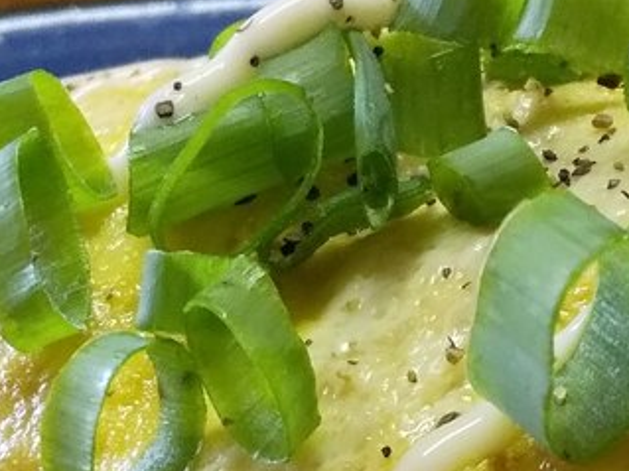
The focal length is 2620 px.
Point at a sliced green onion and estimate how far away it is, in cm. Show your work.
Location: (604, 336)
Endpoints: (559, 192), (584, 458)
Span in the image = sqrt((584 - 559)^2 + (458 - 192)^2) = 267 px
Real span: about 1.4 cm
Distance = focal length * real span / span in the image = 2620 * 1.4 / 267 = 13.7 cm
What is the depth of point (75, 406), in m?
0.150
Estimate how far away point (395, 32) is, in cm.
16.3
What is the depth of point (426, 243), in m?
0.156
